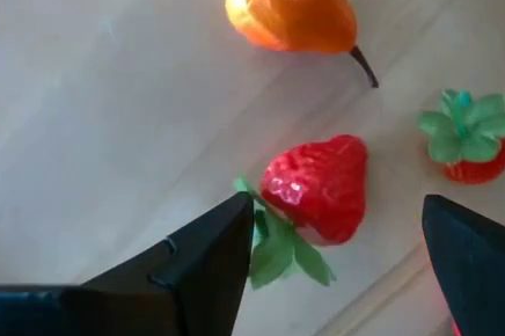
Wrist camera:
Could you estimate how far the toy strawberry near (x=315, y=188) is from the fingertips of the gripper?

1.4 centimetres

